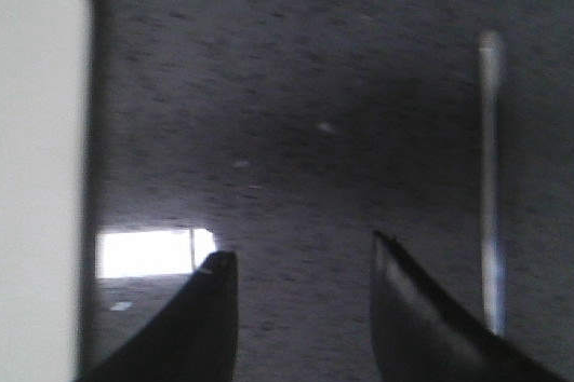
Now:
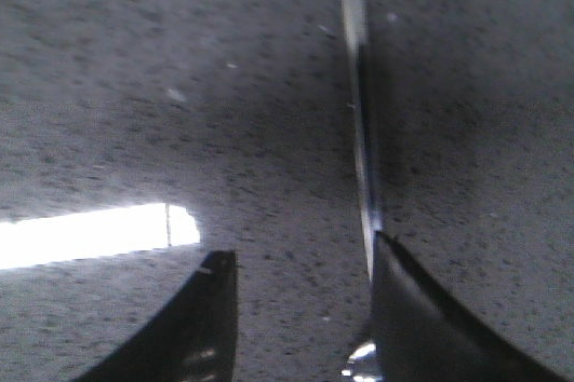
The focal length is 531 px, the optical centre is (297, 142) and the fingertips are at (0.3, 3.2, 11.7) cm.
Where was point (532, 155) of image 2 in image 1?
out of view
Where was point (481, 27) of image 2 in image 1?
out of view
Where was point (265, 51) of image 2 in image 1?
[408, 93]
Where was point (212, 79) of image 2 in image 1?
[360, 115]
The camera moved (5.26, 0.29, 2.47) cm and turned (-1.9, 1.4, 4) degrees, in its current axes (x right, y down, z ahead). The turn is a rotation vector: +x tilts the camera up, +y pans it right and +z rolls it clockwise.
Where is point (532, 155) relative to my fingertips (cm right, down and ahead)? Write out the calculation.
Match in image 1: out of view, so can't triangulate
Estimated depth ≈ 22.3 cm
Right of the camera = (x − centre x) × depth / focal length = (532 − 297) × 22.3 / 531 = 9.9 cm
Down from the camera = (y − centre y) × depth / focal length = (155 − 142) × 22.3 / 531 = 0.5 cm
From the fingertips = (right, down, depth) − fingertips = (9.9, 0.5, 22.3) − (0.3, 3.2, 11.7) = (9.6, -2.7, 10.6) cm
Between the fingers? no
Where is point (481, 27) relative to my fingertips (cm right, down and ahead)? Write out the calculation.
Match in image 1: out of view, so can't triangulate
Estimated depth ≈ 21.5 cm
Right of the camera = (x − centre x) × depth / focal length = (481 − 297) × 21.5 / 531 = 7.5 cm
Down from the camera = (y − centre y) × depth / focal length = (27 − 142) × 21.5 / 531 = -4.7 cm
From the fingertips = (right, down, depth) − fingertips = (7.5, -4.7, 21.5) − (0.3, 3.2, 11.7) = (7.2, -7.9, 9.8) cm
Between the fingers? no
